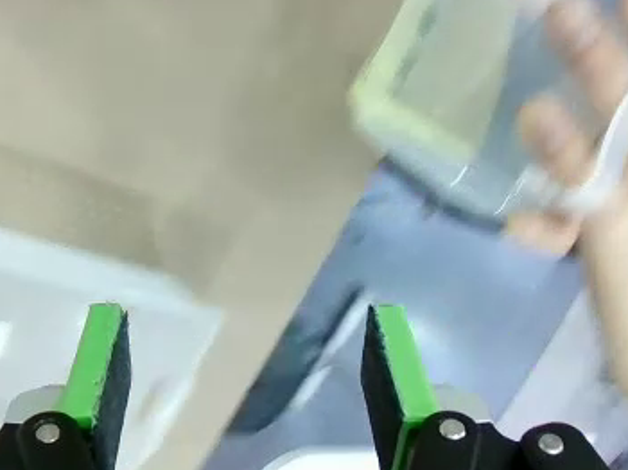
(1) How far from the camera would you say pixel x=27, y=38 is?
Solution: 37.2 centimeters
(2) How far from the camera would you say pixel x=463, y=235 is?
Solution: 228.8 centimeters
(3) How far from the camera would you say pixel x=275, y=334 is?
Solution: 62.7 centimeters
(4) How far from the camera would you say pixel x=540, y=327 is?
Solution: 302.7 centimeters
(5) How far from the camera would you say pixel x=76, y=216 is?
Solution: 44.9 centimeters
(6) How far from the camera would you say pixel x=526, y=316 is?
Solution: 288.4 centimeters
